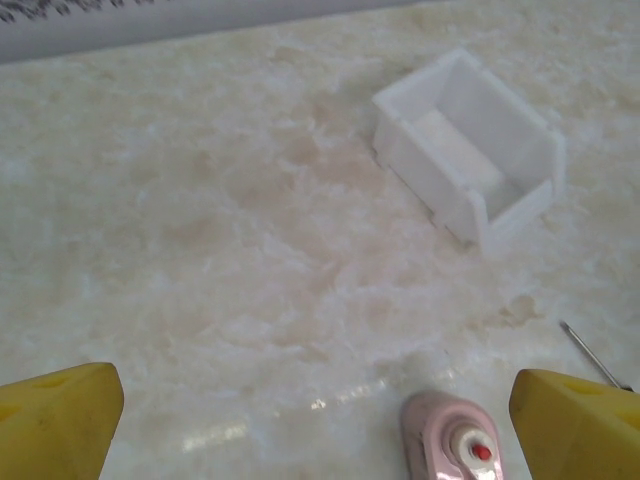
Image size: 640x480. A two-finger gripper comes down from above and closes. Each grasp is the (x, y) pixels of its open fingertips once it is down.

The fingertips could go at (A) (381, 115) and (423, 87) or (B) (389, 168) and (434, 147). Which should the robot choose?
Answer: B

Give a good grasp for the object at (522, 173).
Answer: [[381, 84], [426, 118]]

